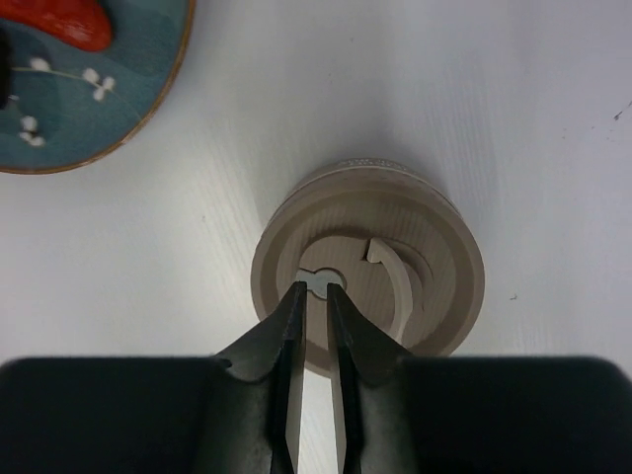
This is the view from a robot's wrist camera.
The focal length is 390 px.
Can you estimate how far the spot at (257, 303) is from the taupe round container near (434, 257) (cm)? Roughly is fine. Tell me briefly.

The distance is about 9 cm.

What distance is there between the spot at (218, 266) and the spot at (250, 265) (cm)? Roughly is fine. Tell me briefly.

Approximately 2 cm.

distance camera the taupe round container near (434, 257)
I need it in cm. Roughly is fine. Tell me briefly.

The camera is 19 cm from the taupe round container near (434, 257).

